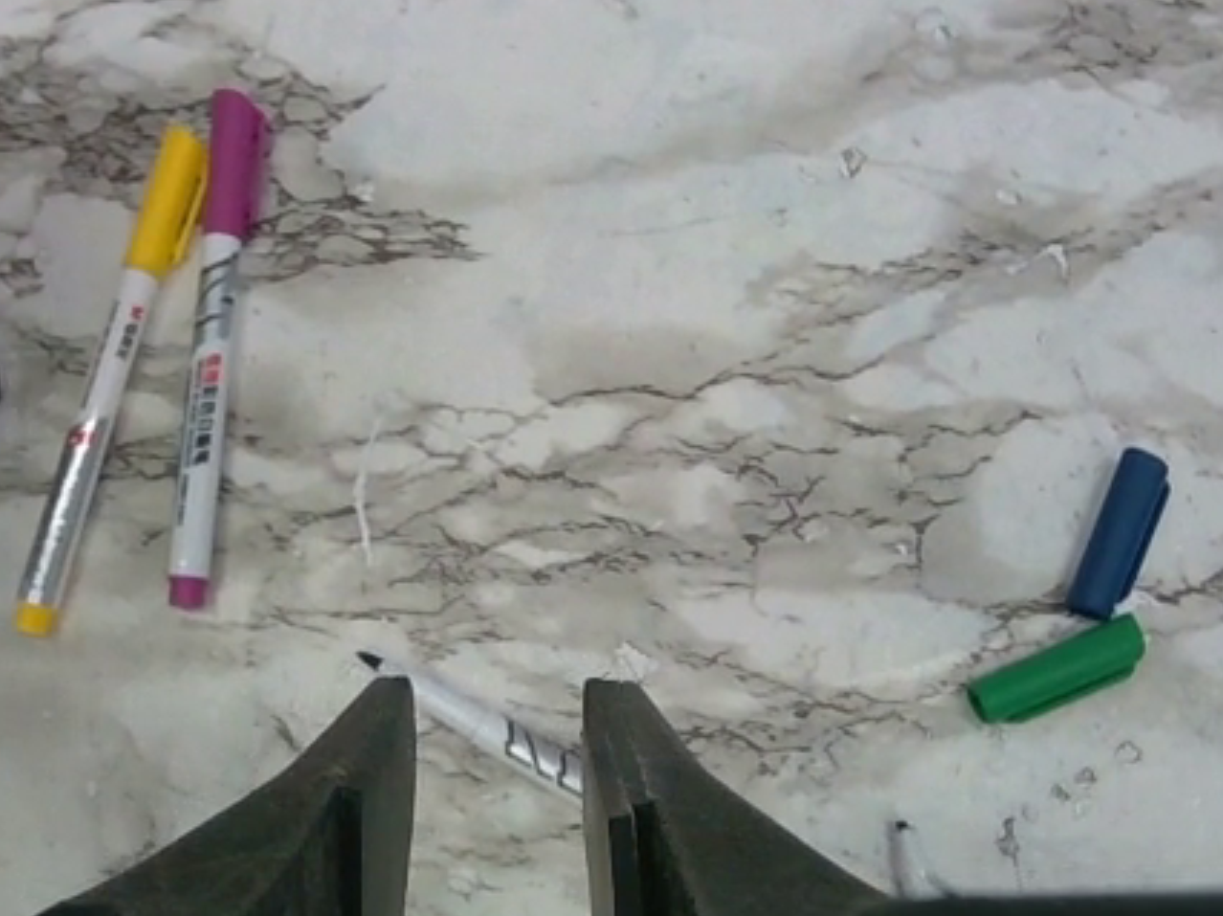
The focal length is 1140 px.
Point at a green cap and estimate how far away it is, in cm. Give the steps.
Pixel: (1103, 656)
Opposite edges: (973, 710), (1143, 639)
Span in pixels = √((1143 − 973)² + (710 − 639)²) = 184 px
Physical span ≈ 4.3 cm
Distance = focal length × physical span ÷ span in pixels = 1140 × 4.3 ÷ 184 = 26.6 cm
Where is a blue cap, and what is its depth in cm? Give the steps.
Pixel: (1141, 478)
Opposite edges: (1090, 616), (1153, 455)
Span in pixels = √((1153 − 1090)² + (616 − 455)²) = 173 px
Physical span ≈ 4.2 cm
Distance = focal length × physical span ÷ span in pixels = 1140 × 4.2 ÷ 173 = 27.7 cm
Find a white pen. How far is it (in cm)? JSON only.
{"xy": [555, 765], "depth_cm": 27.8}
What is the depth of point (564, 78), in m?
0.309
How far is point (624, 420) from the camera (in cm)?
29.3
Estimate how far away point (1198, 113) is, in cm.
29.3
